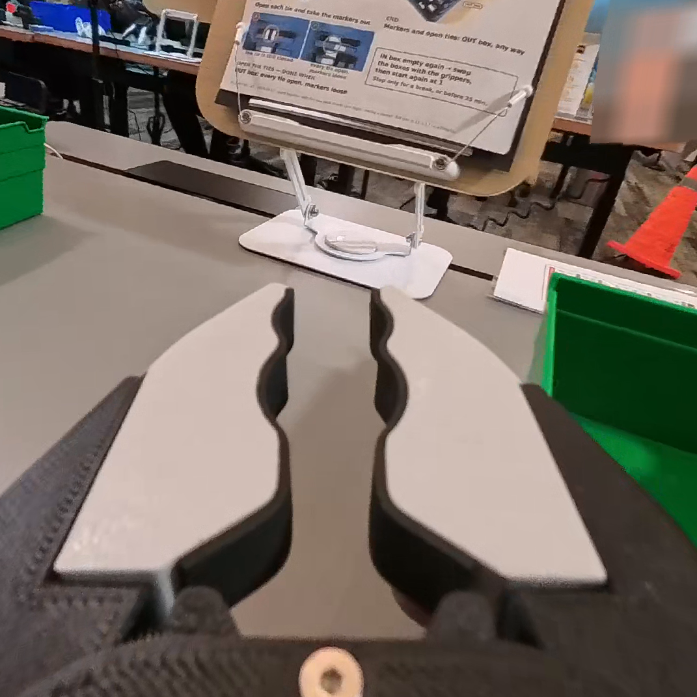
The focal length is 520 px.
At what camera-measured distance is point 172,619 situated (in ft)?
0.20

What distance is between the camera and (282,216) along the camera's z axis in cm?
66.5

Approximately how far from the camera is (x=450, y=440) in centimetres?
8.5

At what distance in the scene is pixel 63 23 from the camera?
2.22 metres

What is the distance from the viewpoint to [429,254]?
63.5cm

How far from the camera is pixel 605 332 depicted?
1.225 ft

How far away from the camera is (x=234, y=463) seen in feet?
0.26

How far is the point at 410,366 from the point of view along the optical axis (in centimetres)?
10.1
